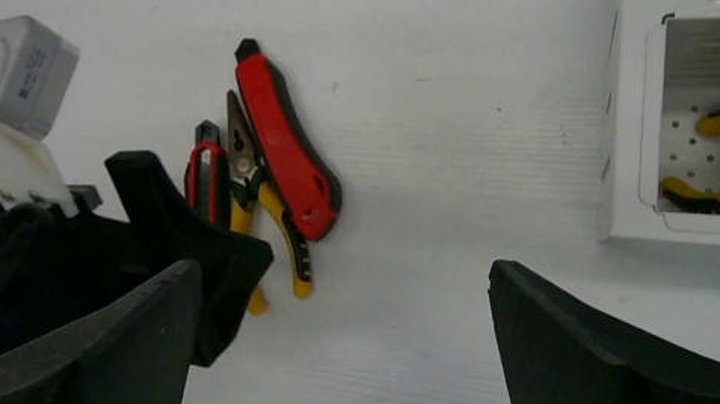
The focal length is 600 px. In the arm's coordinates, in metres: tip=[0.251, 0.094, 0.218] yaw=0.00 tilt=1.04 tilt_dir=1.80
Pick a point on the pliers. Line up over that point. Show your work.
Pliers: pixel (254, 189)
Where the gripper would land: (488, 274)
Error right in the image ≈ -0.154 m
Error up in the image ≈ 0.060 m
Image right, in the arm's axes = (cos(yaw), sin(yaw)) = (cos(0.00), sin(0.00)) = (1.000, 0.000)
Image up, in the arm's axes = (-sin(yaw), cos(yaw)) = (0.000, 1.000)
Move = error right * image right + error up * image up = -0.154 * (1.000, 0.000) + 0.060 * (0.000, 1.000) = (-0.154, 0.060) m
Goal = tip + move = (0.251, 0.094) + (-0.154, 0.060) = (0.097, 0.154) m
Length of the move = sqrt((-0.154)^2 + 0.060^2) = 0.165 m
Lined up to begin with (within 0.02 m)? 0.165 >= 0.02, so no
